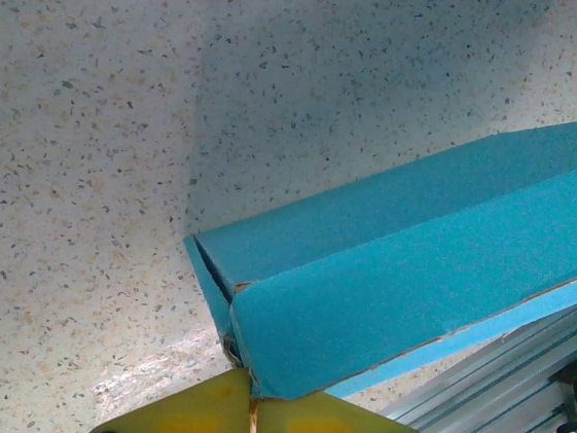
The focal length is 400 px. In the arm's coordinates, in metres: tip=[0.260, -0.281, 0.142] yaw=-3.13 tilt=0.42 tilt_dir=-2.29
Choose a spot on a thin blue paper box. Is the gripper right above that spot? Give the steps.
Thin blue paper box: at (376, 277)
Where the gripper would land: (185, 272)
Gap right in the image ≈ 0.031 m
Gap up in the image ≈ 0.026 m
Image right, in the arm's axes = (cos(yaw), sin(yaw)) = (cos(-3.13), sin(-3.13)) = (-1.000, -0.012)
Image up, in the arm's axes = (-sin(yaw), cos(yaw)) = (0.012, -1.000)
Move = gap right · image right + gap up · image up = 0.031 · (-1.000, -0.012) + 0.026 · (0.012, -1.000) = (-0.031, -0.026) m
Target = tip + move = (0.260, -0.281) + (-0.031, -0.026) = (0.229, -0.307) m
Distance to move = √((-0.031)² + (-0.026)²) = 0.040 m
Lined up (within 0.02 m)? 0.040 ≥ 0.02, so no
